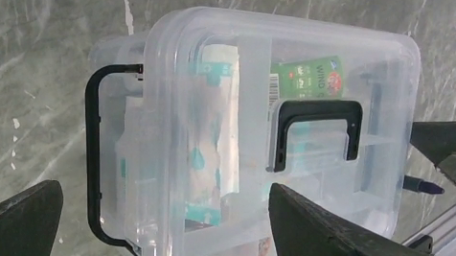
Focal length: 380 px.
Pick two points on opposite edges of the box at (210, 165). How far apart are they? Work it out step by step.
Real size ≈ 24.8 cm
Opposite edges: (87, 151), (401, 189)
Size in the image = √((401 - 87)² + (189 - 151)²) = 316 px
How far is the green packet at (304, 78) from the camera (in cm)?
22.2
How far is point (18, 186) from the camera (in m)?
0.27
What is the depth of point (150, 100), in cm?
17.8
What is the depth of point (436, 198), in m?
0.62
